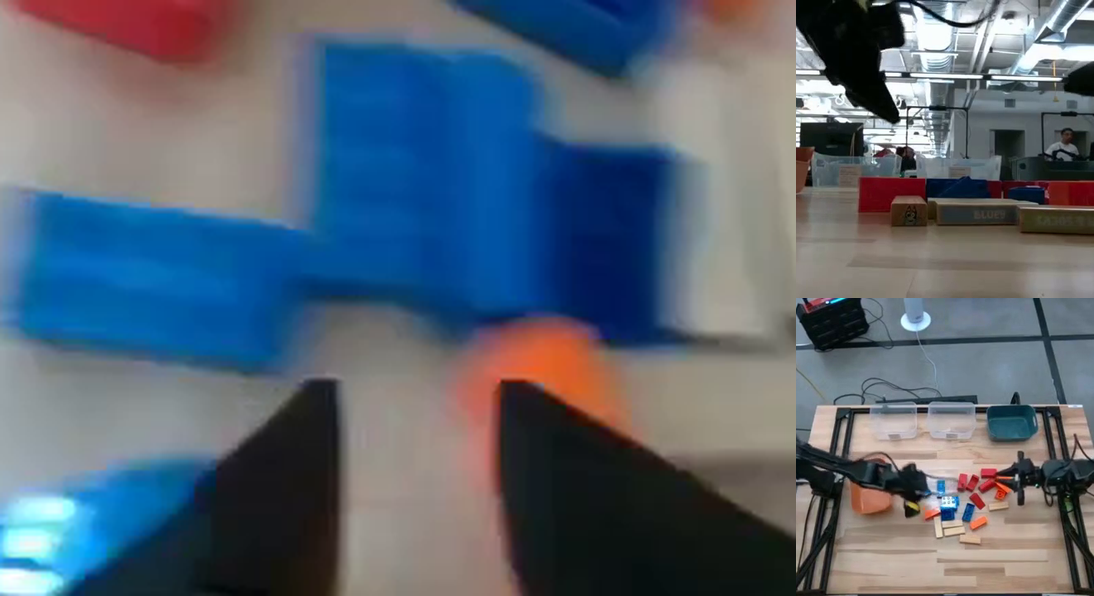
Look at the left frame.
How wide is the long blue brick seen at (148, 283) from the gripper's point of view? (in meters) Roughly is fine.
0.03m
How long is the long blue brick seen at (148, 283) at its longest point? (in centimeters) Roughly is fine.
7cm
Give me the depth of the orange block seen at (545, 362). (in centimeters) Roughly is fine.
19cm
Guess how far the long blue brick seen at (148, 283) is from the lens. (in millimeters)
192mm
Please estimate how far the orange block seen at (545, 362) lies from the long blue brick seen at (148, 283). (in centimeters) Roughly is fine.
9cm
